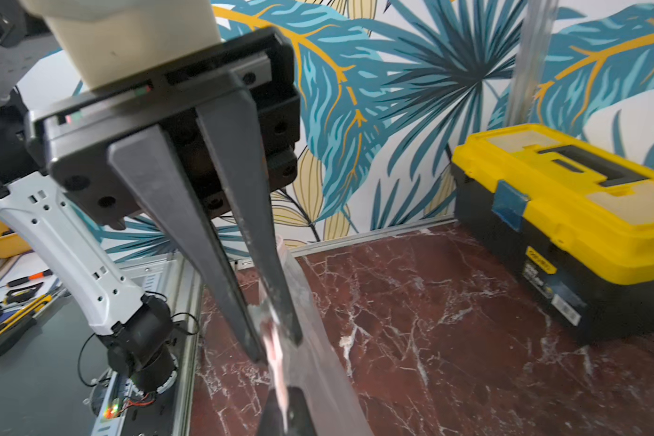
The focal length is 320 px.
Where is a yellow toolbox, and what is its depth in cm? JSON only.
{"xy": [581, 219], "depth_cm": 40.5}
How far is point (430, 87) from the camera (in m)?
0.64
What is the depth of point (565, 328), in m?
0.46
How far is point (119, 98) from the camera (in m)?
0.11
